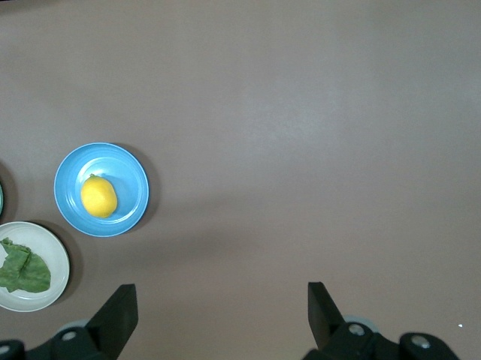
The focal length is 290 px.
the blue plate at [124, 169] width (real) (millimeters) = 199
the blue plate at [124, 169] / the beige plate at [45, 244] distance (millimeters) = 242
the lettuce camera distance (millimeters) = 628
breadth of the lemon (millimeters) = 80
